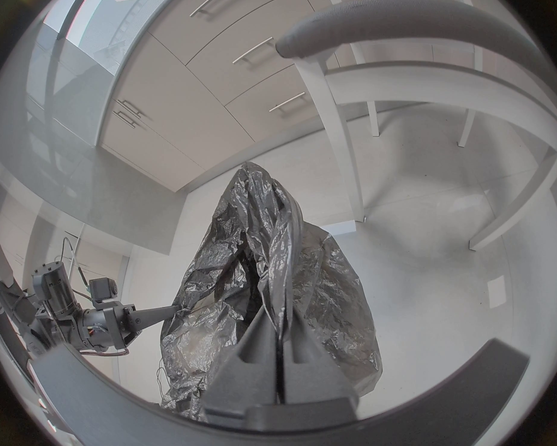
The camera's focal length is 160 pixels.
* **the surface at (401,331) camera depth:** 25.9 cm
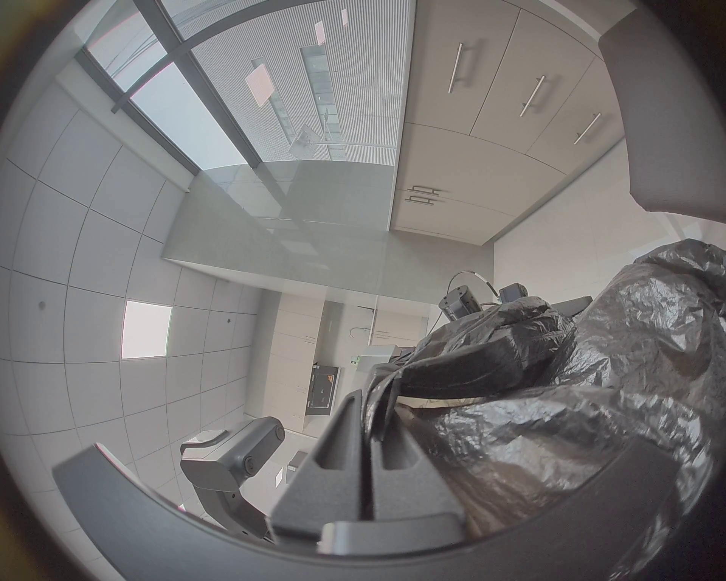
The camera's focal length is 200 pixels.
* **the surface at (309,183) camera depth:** 136.2 cm
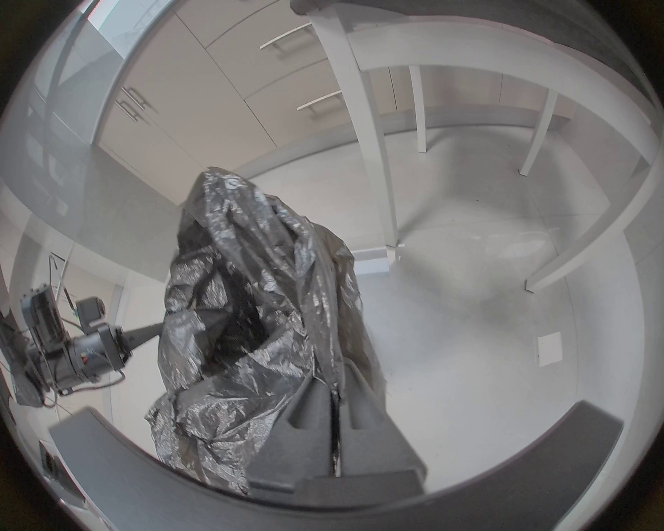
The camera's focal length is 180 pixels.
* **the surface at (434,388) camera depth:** 26.8 cm
